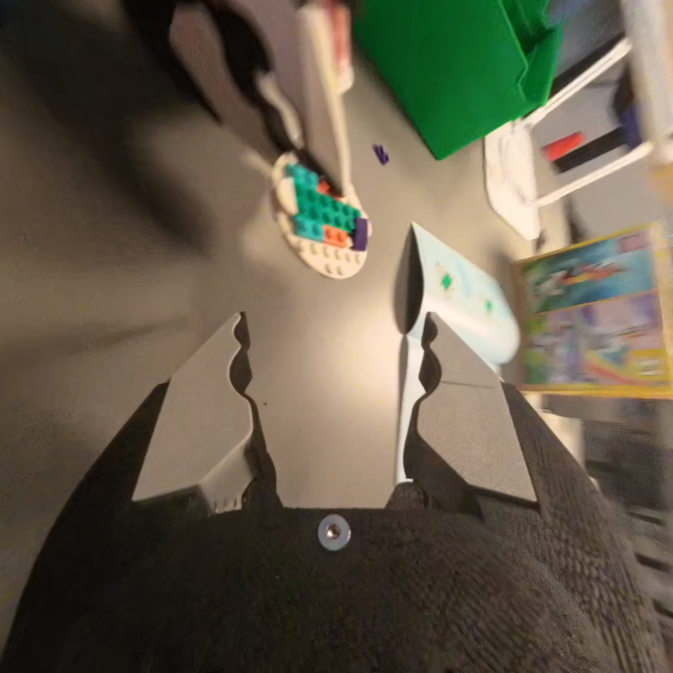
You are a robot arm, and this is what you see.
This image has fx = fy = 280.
> Tell me how far into the scene the white rack at pixel (590, 120) sits, measured from the camera. In centimeters, please.
218.1
> depth from camera for the colourful set box at pixel (590, 313)
In centimeters, please.
33.5
> Give the depth of the green bin at pixel (455, 65) relative to the camera. In centimeters, please.
24.7
> In this picture, how far from the camera is the Lego build at pixel (320, 222) in centimeters?
13.0
> How far is the white bag at pixel (510, 182) from me, looking through this camera in centimeters?
44.0
> closer one? the point at (518, 290) / the point at (414, 181)
point at (414, 181)
> whether the open instruction booklet at pixel (462, 291) is farther from the viewer than the point at (175, 161)
Reply YES or NO.
YES
